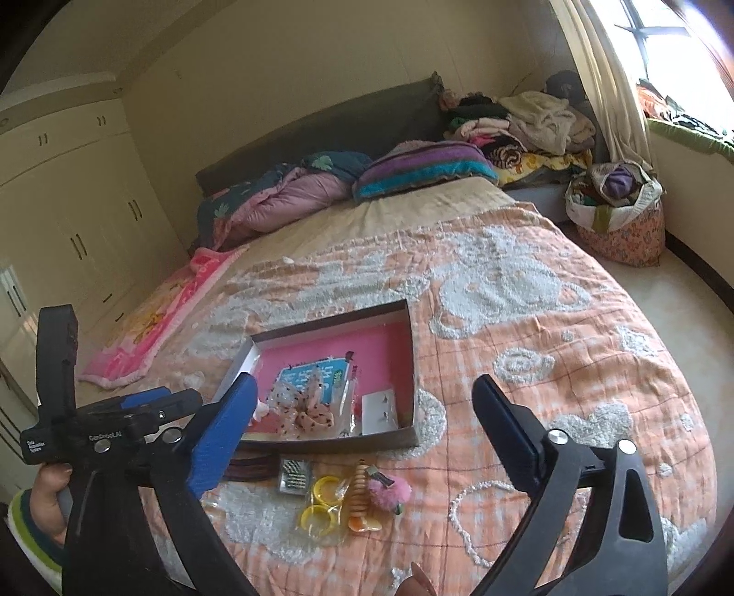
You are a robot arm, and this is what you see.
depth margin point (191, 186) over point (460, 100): 0.75m
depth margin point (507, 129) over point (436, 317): 0.80m
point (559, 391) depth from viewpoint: 0.25m
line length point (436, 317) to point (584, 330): 0.23m
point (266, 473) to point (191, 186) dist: 2.85m
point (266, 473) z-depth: 0.28m
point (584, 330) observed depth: 0.28m
